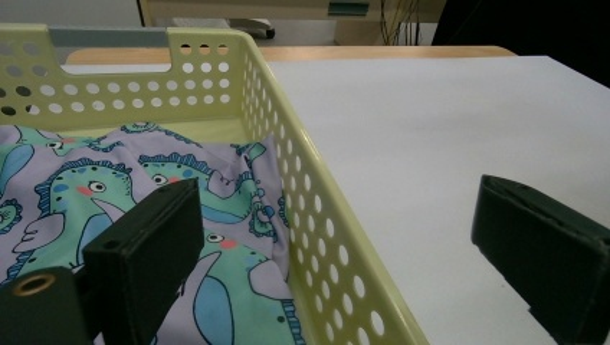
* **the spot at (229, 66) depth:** 276 millimeters
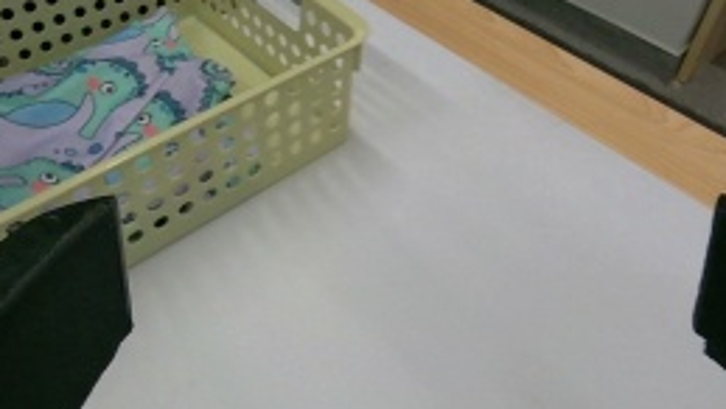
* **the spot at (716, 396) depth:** 287 millimeters
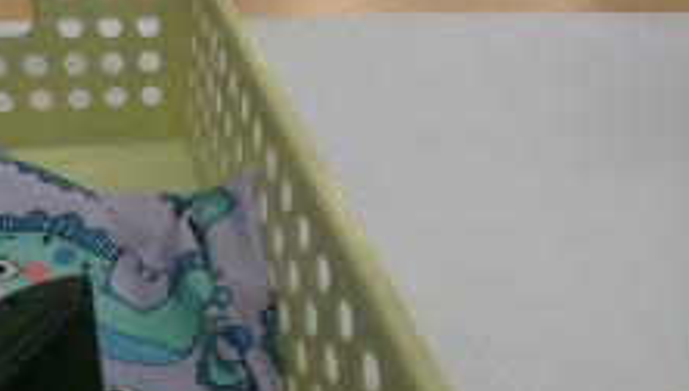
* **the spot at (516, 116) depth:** 379 millimeters
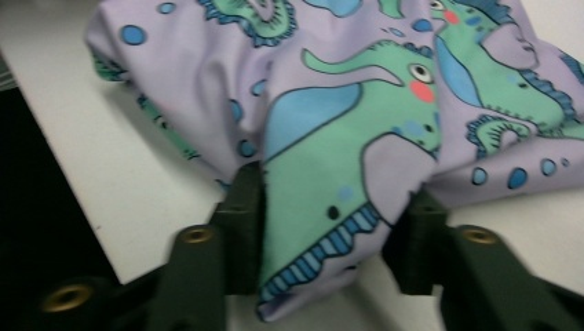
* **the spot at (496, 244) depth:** 62 millimeters
